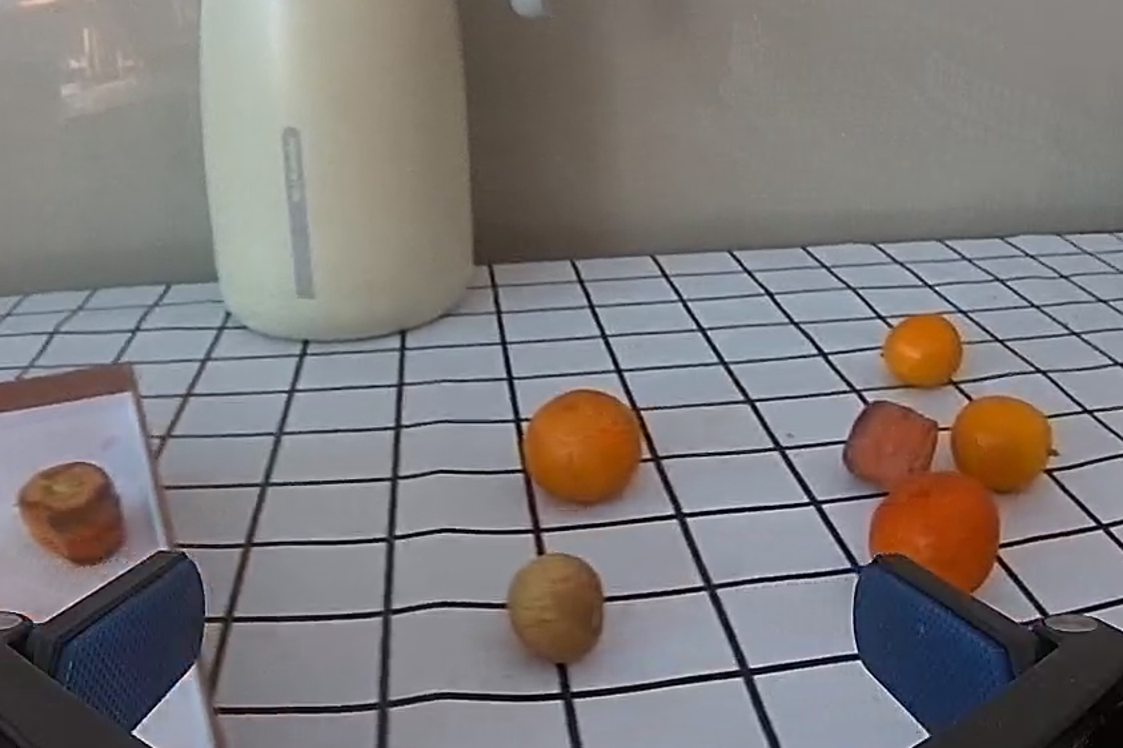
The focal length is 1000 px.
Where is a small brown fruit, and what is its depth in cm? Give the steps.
Position in the image: (558, 600)
Edge pixels: (555, 553), (555, 662)
Span in pixels = 662 − 553 = 109 px
Physical span ≈ 2.9 cm
Distance = focal length × physical span / span in pixels = 1000 × 2.9 / 109 = 26.6 cm
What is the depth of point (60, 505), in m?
0.29
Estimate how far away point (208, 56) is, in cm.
44.3
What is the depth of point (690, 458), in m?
0.36
